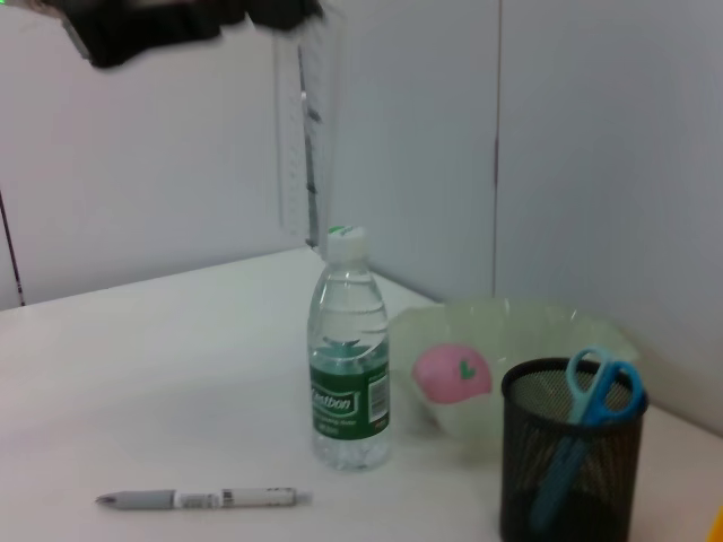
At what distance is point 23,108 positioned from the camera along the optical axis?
82.8 centimetres

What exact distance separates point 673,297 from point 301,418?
1.061ft

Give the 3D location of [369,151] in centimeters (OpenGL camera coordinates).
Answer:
(0.1, 15.9, -89.5)

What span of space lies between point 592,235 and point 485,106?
175 mm

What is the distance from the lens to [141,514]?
1.559ft

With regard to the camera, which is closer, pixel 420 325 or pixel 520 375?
pixel 520 375

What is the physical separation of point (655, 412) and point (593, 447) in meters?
0.242

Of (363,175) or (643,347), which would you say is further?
(363,175)

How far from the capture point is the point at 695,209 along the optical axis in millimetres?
522

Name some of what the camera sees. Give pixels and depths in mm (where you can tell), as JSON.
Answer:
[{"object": "clear ruler", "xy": [305, 136]}, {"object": "peach", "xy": [452, 374], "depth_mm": 545}]

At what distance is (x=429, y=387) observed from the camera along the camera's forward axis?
0.547 m

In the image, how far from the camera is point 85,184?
2.906 ft

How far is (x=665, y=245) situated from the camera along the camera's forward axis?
1.809 ft

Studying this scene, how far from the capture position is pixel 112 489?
0.504 m

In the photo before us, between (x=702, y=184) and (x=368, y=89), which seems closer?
(x=702, y=184)

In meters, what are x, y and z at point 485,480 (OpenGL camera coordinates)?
(0.084, -0.151, -0.498)

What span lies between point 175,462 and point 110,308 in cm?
37.1

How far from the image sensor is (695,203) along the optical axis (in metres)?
0.521
